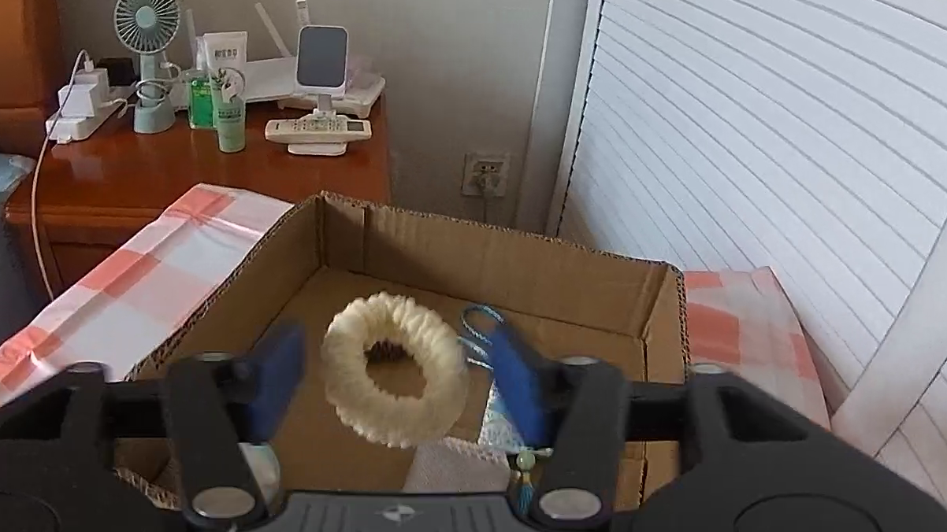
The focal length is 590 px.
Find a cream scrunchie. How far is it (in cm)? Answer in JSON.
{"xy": [385, 419], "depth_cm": 12.9}
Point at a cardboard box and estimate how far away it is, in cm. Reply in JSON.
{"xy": [617, 309], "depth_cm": 37.4}
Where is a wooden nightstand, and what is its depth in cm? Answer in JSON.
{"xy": [101, 188], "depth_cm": 64.6}
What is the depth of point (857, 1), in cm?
33.7
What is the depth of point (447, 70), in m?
0.99
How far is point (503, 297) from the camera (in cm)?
39.5
